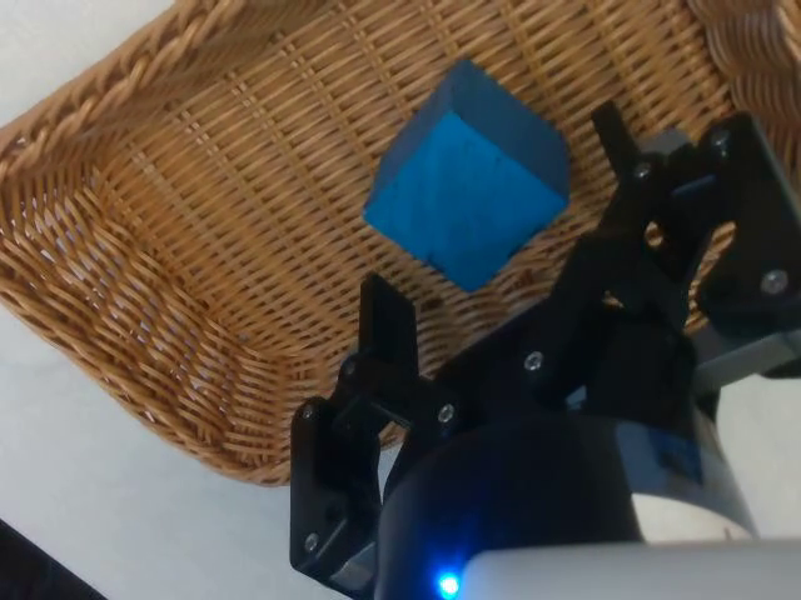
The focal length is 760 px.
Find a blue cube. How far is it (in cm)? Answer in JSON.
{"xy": [469, 190], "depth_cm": 24.1}
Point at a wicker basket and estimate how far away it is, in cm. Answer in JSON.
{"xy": [152, 251], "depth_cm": 33.9}
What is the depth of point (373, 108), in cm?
28.7
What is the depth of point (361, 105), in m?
0.286
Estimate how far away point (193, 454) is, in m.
0.350
